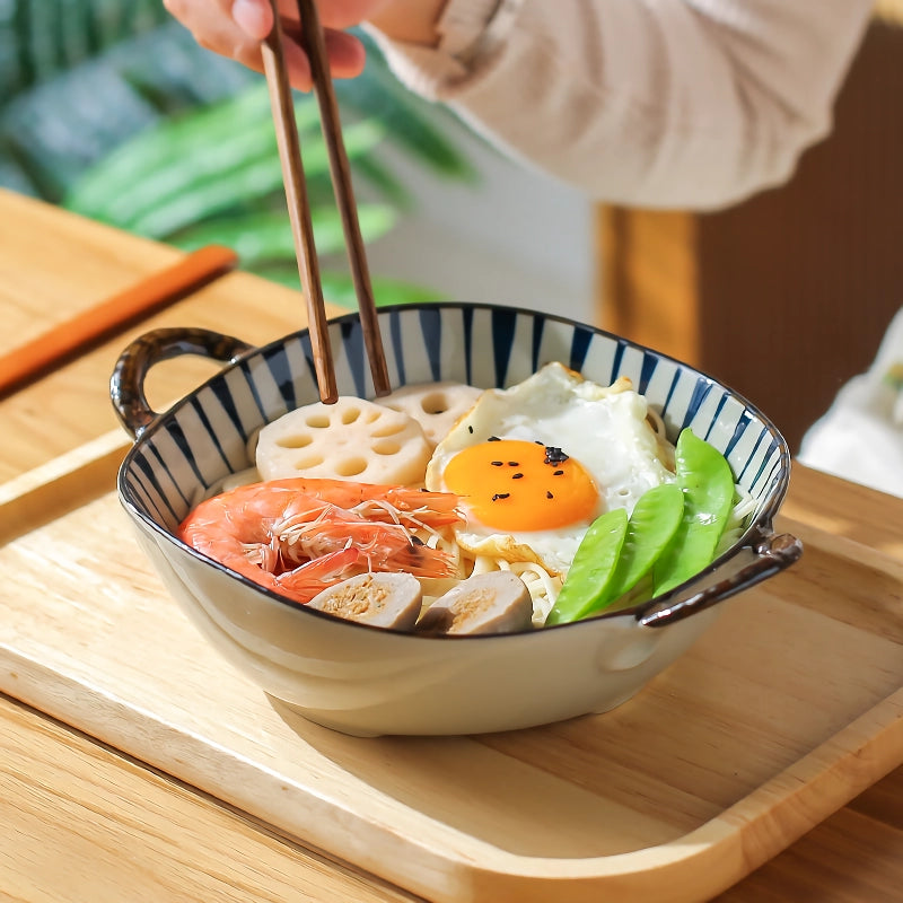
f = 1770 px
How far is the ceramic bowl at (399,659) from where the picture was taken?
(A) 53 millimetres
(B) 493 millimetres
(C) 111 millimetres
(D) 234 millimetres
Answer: B
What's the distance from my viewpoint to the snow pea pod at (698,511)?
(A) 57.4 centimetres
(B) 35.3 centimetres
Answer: A
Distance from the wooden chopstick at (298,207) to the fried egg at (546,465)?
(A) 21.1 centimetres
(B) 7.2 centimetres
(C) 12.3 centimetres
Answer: C
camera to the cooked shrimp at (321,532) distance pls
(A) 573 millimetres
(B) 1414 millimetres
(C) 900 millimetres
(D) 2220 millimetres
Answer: A
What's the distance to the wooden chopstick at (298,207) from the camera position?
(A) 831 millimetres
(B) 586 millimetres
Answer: B
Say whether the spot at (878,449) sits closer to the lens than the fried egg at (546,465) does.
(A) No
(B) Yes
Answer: A
